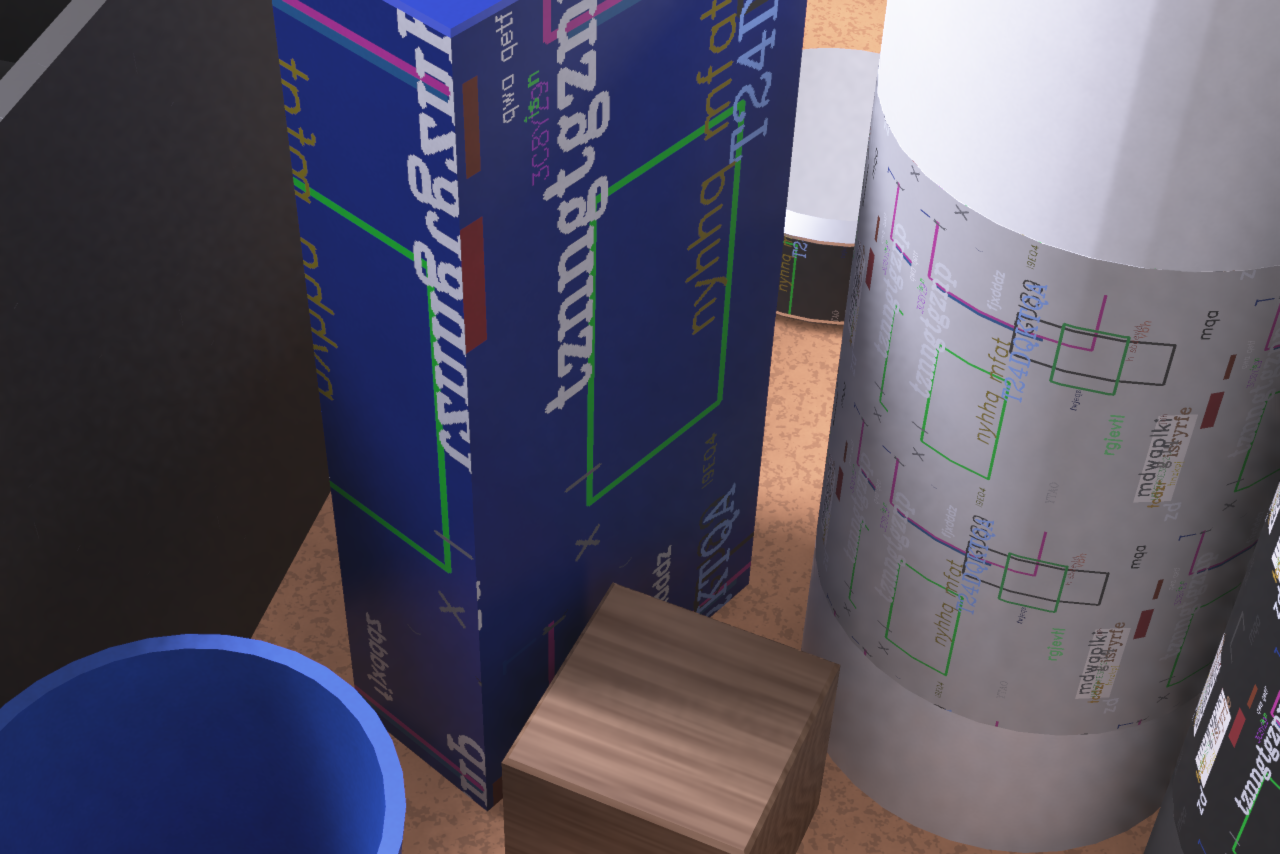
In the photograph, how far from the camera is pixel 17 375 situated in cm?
30.9

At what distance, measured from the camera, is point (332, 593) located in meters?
0.448

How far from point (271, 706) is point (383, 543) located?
59 millimetres

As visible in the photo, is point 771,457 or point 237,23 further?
point 771,457

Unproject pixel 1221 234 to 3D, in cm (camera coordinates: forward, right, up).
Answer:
(29.0, 8.6, 2.8)

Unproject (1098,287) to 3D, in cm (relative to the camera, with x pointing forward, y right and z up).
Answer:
(30.0, 7.0, 2.1)

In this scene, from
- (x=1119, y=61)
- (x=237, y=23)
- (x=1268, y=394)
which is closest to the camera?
(x=1119, y=61)

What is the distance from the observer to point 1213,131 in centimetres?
27.7

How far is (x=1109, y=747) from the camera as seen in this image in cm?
38.1

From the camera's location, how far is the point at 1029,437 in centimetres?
32.5

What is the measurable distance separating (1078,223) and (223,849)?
18.1cm

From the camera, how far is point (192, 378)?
376 mm

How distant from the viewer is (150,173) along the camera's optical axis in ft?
1.116

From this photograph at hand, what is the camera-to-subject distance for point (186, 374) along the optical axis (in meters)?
0.373

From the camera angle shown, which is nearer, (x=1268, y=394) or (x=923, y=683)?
(x=1268, y=394)

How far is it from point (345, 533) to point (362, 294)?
2.73 inches

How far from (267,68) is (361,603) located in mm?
107

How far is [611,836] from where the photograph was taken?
35.9 cm

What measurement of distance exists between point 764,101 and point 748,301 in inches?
1.85

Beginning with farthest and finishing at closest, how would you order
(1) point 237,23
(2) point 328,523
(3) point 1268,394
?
(2) point 328,523 > (1) point 237,23 > (3) point 1268,394

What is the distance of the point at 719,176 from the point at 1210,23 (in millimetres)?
106

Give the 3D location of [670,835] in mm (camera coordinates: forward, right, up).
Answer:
(351, 5, -73)

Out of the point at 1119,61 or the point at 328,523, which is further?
the point at 328,523
